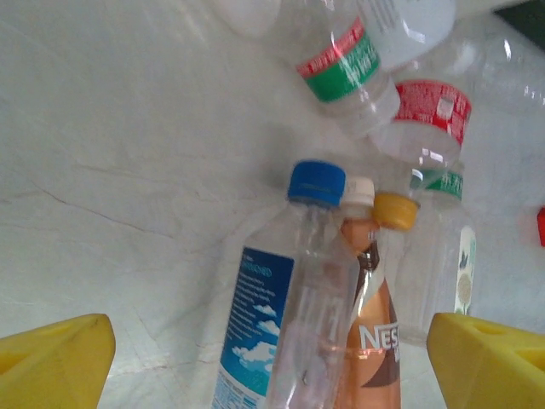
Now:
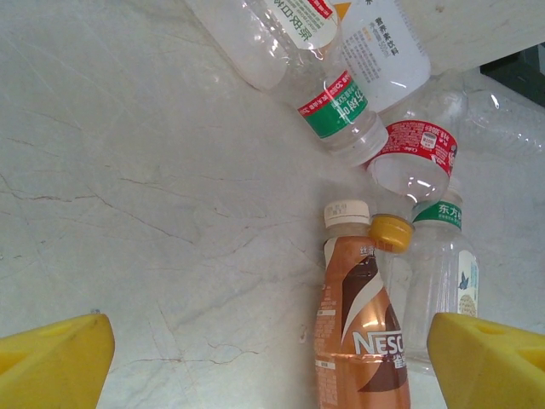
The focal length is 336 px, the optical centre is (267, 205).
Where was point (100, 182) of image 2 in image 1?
[47, 173]
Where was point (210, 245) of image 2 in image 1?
[193, 237]
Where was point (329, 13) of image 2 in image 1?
out of view
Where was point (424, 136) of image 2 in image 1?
[441, 102]
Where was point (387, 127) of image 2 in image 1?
[398, 87]
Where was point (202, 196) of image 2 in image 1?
[180, 180]
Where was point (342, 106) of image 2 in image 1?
[352, 65]
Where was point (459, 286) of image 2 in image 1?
[459, 266]
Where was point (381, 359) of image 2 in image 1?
[384, 353]
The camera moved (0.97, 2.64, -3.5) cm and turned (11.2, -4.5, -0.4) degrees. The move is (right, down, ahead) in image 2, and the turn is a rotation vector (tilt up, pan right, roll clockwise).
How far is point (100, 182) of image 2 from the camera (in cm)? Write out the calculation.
In image 1: (47, 173)
Lens distortion: small
Corrected for the turn = (47, 173) rotated by (-11.2, 4.5, 0.4) degrees = (83, 237)
Shift in y = 237 - 182 = 55 px
Pixels from centre = 237 - 205 = 32 px
Depth = (focal length * move down - pixels from centre * move ahead) / shift = (336 * 2.64 - 32 * (-3.5)) / 55 = (887.04 - (-112)) / 55 = 999.04 / 55 = 18.2 cm
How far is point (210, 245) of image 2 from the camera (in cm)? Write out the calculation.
In image 1: (193, 237)
Lens distortion: small
Corrected for the turn = (193, 237) rotated by (-11.2, 4.5, 0.4) degrees = (218, 304)
Shift in y = 304 - 245 = 59 px
Pixels from centre = 304 - 205 = 99 px
Depth = (focal length * move down - pixels from centre * move ahead) / shift = (336 * 2.64 - 99 * (-3.5)) / 59 = (887.04 - (-346.5)) / 59 = 1233.54 / 59 = 20.9 cm
